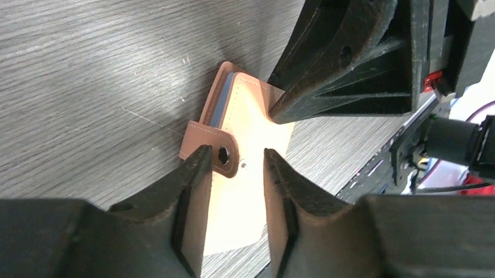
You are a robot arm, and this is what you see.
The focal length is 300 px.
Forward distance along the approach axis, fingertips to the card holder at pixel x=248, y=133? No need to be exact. 2 centimetres
